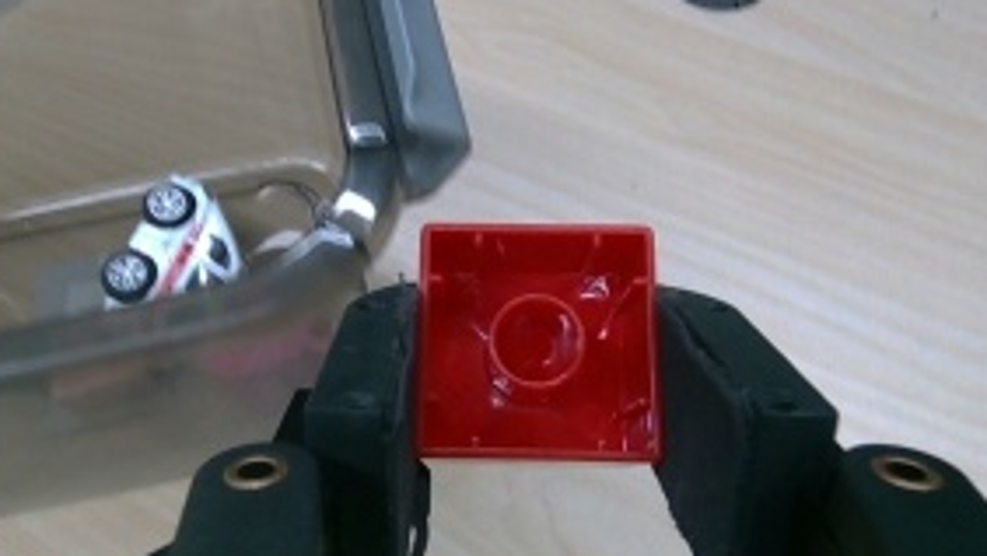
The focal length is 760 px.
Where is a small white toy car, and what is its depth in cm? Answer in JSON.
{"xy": [169, 243], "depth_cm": 24.9}
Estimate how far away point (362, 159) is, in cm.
15.3
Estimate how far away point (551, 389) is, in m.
0.097
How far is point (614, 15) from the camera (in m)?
0.351
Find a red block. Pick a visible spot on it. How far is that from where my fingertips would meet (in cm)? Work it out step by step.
Where the fingertips would meet: at (527, 341), depth ≈ 11.2 cm
Red block: at (537, 340), depth ≈ 10.3 cm
Ahead = object depth − fingertip depth = 10.3 − 11.2 = -0.9 cm
Right of the fingertips ≈ 0.1 cm
Down from the fingertips ≈ -0.1 cm
Distance = √(ahead² + right² + down²) = √((-0.9)² + 0.1² + (-0.1)²) = 0.9 cm
